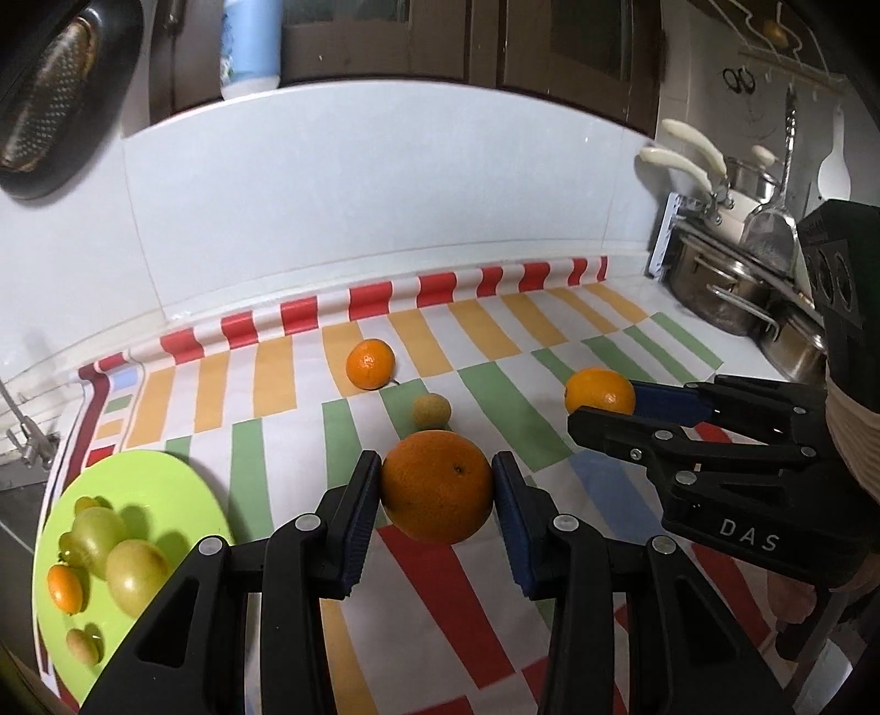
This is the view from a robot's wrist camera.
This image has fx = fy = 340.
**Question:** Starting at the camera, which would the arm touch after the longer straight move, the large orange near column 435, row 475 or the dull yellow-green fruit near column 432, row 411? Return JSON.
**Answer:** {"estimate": "the dull yellow-green fruit"}

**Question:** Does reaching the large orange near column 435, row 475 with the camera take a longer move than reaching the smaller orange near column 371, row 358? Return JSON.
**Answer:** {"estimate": "no"}

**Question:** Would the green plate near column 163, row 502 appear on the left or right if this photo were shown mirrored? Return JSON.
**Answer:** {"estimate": "right"}

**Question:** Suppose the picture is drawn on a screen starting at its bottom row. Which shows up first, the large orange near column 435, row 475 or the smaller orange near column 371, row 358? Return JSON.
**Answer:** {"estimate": "the large orange"}

